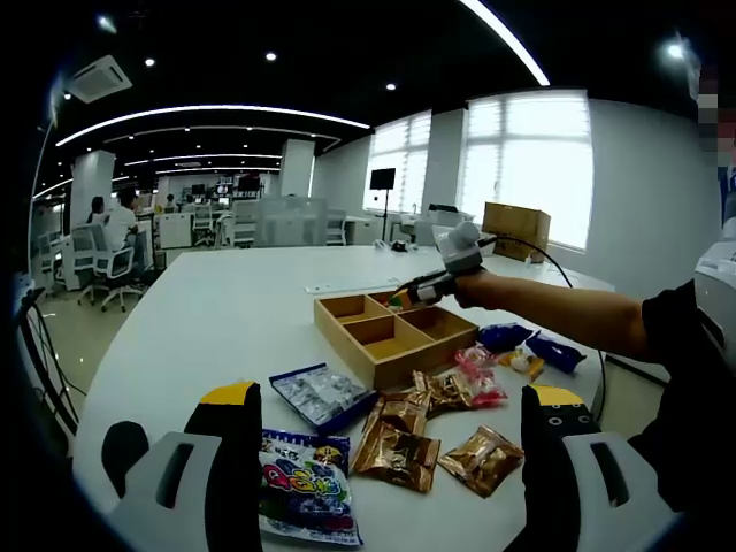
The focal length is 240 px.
From the camera, how far is the table at (x=207, y=322)?
Options: 164.4 cm | 76.0 cm | 35.1 cm | 355.5 cm
35.1 cm
Estimate the camera's range to point (x=320, y=332).
Options: 63.2 cm | 39.7 cm
39.7 cm
Point (x=468, y=239) — depth?
Options: 8.3 cm | 3.9 cm | 37.4 cm | 17.6 cm
37.4 cm
What's the camera's distance to point (x=483, y=422)?
Options: 22.9 cm | 6.3 cm | 12.0 cm | 3.3 cm
22.9 cm
Find the depth of point (x=455, y=344).
Options: 34.6 cm | 74.9 cm | 16.0 cm
34.6 cm
Say which is more distant from the camera: point (x=461, y=129) or point (x=521, y=199).
Options: point (x=461, y=129) | point (x=521, y=199)
point (x=461, y=129)
What's the camera depth reading for point (x=305, y=239)?
Options: 66.6 cm | 137.0 cm
137.0 cm
Based on this photo, what's the distance between the table at (x=207, y=322) and point (x=521, y=199)?
Options: 608.0 cm | 2766.5 cm | 1297.0 cm | 285.0 cm
285.0 cm
